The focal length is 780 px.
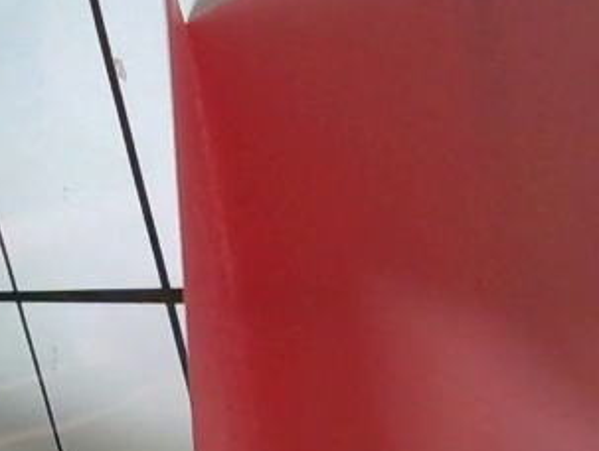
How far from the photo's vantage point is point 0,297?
0.917ft

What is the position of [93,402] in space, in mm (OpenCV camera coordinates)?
(-66, 57, 241)

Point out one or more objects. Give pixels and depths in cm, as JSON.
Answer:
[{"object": "paper", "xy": [447, 271], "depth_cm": 12.9}]

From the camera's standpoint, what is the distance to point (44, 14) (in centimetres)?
20.5

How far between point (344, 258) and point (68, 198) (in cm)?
10.7

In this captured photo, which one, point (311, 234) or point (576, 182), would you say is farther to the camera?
point (311, 234)

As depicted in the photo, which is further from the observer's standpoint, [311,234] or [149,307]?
[149,307]

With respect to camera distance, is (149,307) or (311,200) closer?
(311,200)

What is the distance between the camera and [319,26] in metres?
0.138

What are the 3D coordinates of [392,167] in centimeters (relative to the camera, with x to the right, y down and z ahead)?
(1.5, -0.9, 13.2)

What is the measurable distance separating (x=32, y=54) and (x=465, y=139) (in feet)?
0.458

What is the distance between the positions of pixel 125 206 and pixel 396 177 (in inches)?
3.49

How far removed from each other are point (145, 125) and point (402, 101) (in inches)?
2.98

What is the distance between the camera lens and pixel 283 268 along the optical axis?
0.156 m

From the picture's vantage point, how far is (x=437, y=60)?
12.3 centimetres

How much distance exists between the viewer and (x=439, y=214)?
127 mm

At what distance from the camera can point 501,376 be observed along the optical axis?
12.6 centimetres

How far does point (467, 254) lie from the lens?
0.125 metres
